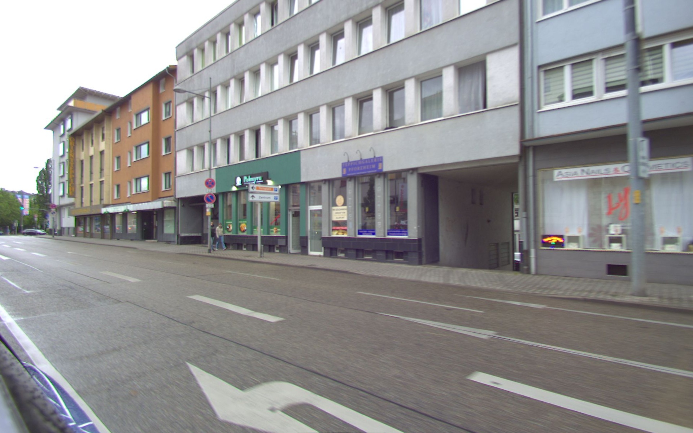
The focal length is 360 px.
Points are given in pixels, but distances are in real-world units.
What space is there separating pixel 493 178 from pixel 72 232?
5238 cm

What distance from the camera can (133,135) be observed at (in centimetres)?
3162

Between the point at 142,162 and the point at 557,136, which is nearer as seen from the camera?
the point at 557,136

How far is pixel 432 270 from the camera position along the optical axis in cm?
1266

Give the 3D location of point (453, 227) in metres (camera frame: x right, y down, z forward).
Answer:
(4.99, 0.55, 15.95)

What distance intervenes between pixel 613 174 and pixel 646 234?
1769mm

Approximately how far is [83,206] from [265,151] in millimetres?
34502

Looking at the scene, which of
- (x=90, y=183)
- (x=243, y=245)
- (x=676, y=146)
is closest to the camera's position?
(x=676, y=146)

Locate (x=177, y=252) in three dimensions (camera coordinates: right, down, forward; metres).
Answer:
(-10.57, 2.32, 23.18)

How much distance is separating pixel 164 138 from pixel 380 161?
2140 centimetres

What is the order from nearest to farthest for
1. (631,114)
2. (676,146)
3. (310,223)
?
(676,146), (631,114), (310,223)

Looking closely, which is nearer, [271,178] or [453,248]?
[453,248]

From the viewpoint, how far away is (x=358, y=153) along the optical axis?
1528cm

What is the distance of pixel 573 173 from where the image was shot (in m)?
10.4

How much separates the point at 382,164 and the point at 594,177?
7.02 meters

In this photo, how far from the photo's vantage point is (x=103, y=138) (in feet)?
130

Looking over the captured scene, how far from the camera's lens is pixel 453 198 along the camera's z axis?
1605 centimetres

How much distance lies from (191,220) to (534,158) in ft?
78.7

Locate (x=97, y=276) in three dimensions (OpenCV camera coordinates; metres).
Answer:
(-7.13, 1.75, 10.55)

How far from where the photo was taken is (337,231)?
16.4m

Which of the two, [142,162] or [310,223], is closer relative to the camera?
[310,223]

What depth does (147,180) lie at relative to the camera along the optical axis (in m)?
29.9

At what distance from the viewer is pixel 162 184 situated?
28.7 meters
